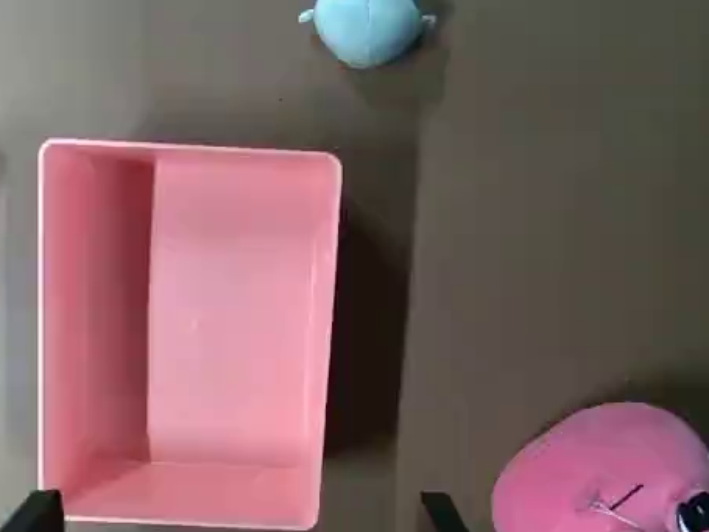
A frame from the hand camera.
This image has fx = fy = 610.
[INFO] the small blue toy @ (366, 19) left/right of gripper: Right
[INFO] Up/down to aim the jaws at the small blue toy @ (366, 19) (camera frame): Up
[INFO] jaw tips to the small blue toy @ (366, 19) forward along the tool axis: 14.6in
